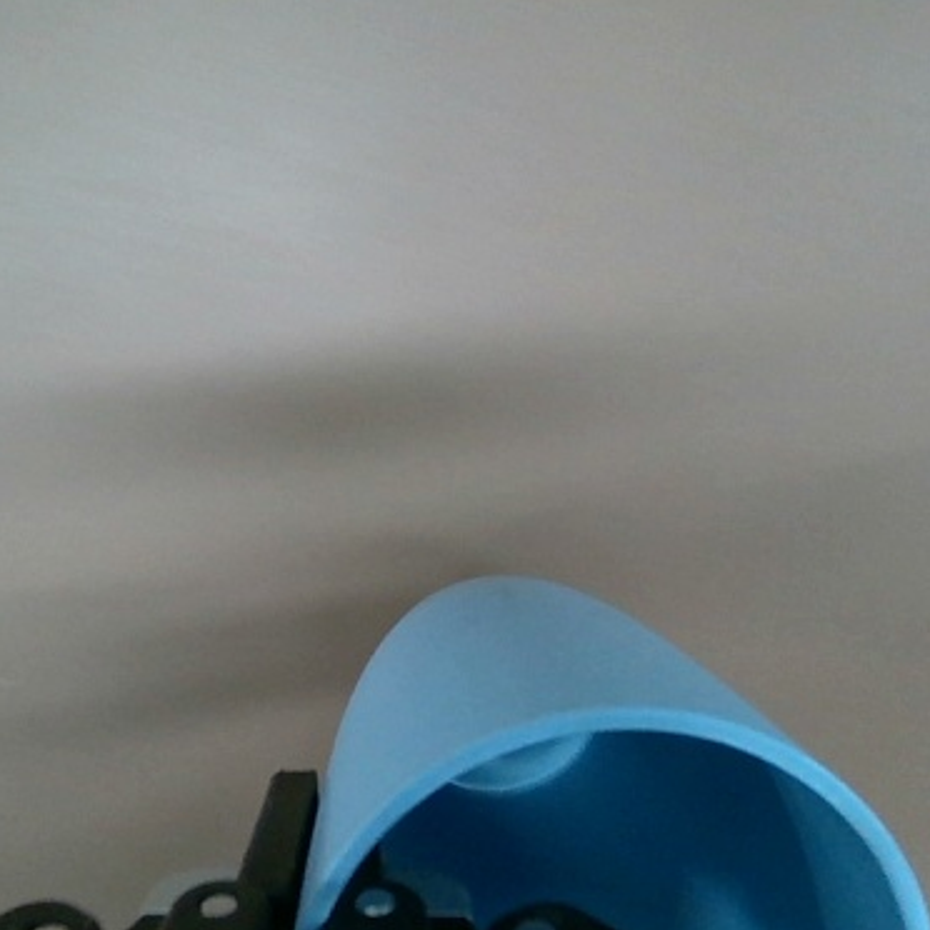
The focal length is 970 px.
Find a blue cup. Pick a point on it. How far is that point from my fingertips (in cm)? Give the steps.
Where the fingertips would meet: pixel (322, 829), depth ≈ 16.4 cm
Blue cup: pixel (488, 808), depth ≈ 23.0 cm
Forward = object depth − fingertip depth = 23.0 − 16.4 = 6.6 cm
Right of the fingertips ≈ 3.6 cm
Down from the fingertips ≈ 2.0 cm
Total distance = √(forward² + right² + down²) = √(6.6² + 3.6² + 2.0²) = 7.8 cm
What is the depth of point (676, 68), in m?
0.278
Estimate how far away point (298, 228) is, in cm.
28.0
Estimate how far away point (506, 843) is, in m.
0.219
